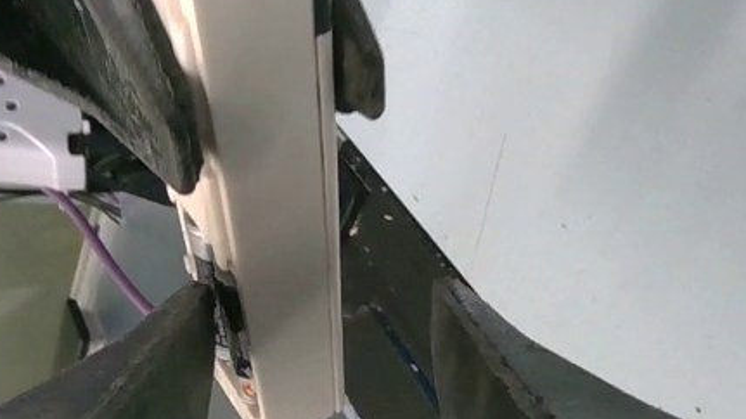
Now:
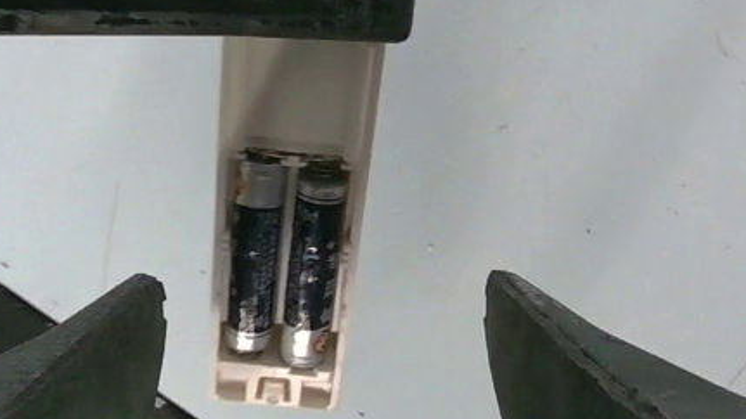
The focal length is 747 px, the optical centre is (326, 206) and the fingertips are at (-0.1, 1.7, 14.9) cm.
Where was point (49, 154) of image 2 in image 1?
[457, 104]
